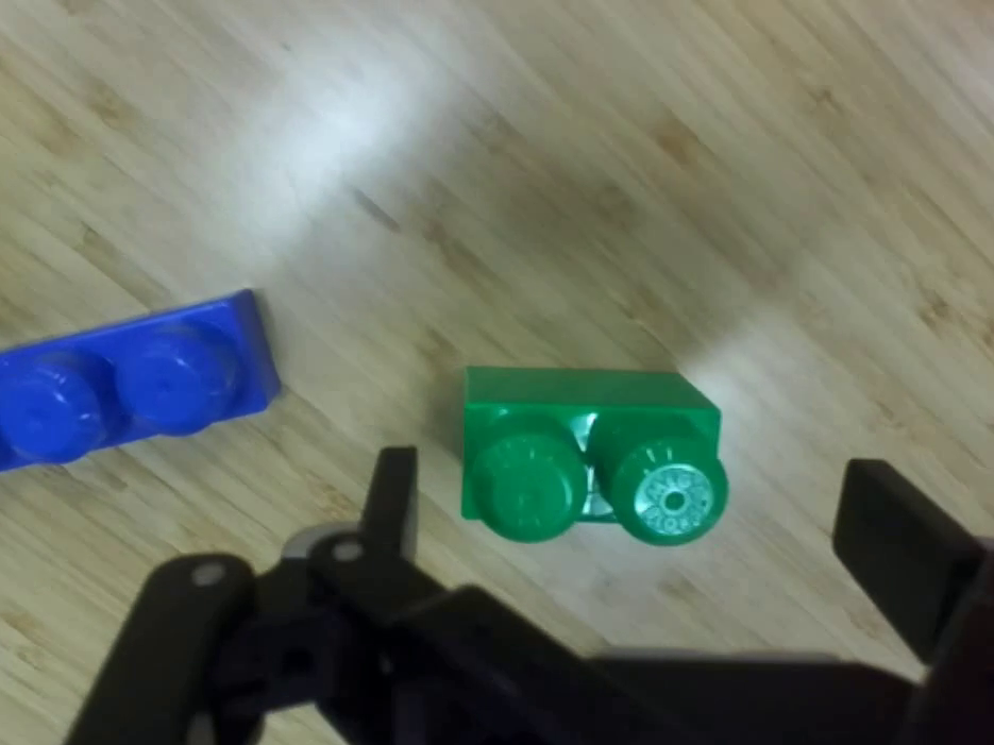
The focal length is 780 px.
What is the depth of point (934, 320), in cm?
22.9
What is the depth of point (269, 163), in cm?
21.3
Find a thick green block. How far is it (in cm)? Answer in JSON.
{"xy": [590, 439], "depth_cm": 18.4}
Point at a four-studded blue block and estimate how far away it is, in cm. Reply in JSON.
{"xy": [155, 375], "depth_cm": 19.3}
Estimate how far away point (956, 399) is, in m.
0.235
